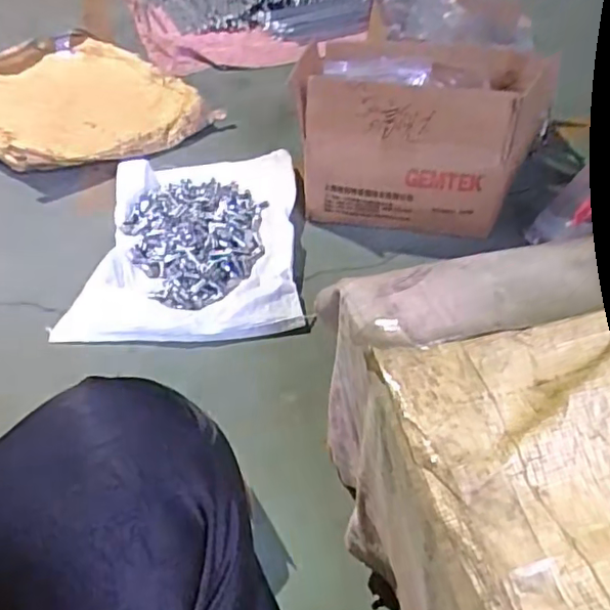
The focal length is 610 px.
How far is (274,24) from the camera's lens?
205.0cm

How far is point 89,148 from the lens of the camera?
4.858 feet

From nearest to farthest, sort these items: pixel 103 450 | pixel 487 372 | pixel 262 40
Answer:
1. pixel 103 450
2. pixel 487 372
3. pixel 262 40

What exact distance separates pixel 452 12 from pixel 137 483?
121.0cm

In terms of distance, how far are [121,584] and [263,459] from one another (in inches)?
19.65

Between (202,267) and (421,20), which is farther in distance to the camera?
(421,20)

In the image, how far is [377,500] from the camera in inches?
21.33

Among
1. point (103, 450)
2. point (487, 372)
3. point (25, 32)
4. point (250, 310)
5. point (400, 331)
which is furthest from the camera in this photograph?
point (25, 32)

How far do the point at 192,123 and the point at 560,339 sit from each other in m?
1.238

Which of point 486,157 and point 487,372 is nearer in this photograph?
point 487,372

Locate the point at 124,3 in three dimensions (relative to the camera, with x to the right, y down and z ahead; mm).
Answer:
(-714, -1191, 2401)

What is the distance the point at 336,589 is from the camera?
65.2cm

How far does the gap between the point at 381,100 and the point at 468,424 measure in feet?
2.398

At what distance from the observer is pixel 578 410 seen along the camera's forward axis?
398 mm

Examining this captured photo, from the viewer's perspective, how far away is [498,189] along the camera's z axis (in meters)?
1.053

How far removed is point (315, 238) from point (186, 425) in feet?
2.760

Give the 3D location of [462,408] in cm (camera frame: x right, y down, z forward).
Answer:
(10.7, 7.1, 41.4)

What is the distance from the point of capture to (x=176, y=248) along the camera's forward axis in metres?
1.080

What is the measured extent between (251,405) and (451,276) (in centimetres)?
37.7

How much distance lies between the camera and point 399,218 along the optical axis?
1.125 metres

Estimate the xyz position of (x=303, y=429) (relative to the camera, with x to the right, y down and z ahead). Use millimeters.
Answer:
(-2, 162, 792)

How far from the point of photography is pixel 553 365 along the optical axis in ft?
1.419

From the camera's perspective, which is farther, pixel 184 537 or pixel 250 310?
pixel 250 310
